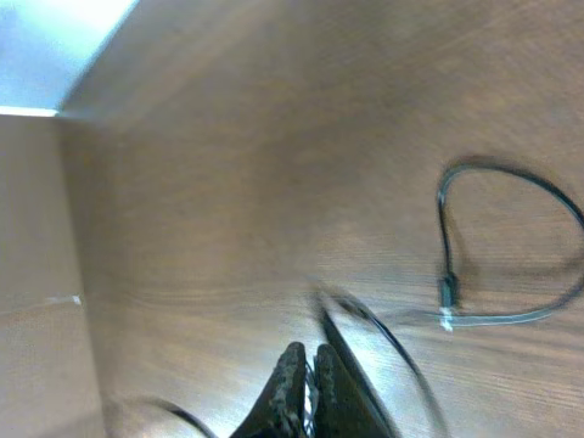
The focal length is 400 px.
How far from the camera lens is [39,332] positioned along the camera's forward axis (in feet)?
2.841

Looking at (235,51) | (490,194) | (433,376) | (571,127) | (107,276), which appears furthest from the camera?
(107,276)

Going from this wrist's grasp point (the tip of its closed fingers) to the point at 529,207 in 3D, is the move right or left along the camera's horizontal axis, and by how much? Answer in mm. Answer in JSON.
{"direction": "right", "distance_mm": 124}

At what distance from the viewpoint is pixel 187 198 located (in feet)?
1.630

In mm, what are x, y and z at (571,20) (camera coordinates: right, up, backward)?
(137, 98, -184)

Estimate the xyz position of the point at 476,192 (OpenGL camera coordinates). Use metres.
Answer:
(0.109, 0.015, -0.227)

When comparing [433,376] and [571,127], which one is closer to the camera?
[571,127]

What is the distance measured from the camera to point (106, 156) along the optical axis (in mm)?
703

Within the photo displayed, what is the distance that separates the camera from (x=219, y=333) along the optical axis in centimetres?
47.5

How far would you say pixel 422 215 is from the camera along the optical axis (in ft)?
0.838

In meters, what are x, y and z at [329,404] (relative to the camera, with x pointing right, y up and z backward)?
(0.006, -0.030, -0.064)

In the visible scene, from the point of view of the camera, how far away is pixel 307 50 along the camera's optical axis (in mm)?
318

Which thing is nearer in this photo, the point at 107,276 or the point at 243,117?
the point at 243,117

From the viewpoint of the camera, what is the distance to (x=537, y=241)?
0.205 meters

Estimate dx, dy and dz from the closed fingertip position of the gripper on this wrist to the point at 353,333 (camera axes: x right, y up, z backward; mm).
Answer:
(44, -57, -218)

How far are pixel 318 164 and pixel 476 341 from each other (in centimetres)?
17.4

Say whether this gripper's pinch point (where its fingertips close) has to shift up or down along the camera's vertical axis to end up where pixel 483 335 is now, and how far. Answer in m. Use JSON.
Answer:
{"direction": "down", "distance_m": 0.036}

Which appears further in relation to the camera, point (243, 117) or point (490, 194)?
point (243, 117)

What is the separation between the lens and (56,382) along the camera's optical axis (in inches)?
34.38

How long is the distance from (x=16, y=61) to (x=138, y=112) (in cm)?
27.3

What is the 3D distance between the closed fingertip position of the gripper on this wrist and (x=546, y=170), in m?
0.175

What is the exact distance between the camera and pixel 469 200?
0.231 metres

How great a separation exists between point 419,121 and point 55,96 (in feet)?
2.761

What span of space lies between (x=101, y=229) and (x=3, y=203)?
260mm

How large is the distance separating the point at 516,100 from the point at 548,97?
0.015 meters

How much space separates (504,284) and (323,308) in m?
0.155

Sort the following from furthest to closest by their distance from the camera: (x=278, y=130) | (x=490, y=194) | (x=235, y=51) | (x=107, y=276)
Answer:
(x=107, y=276) > (x=235, y=51) > (x=278, y=130) > (x=490, y=194)
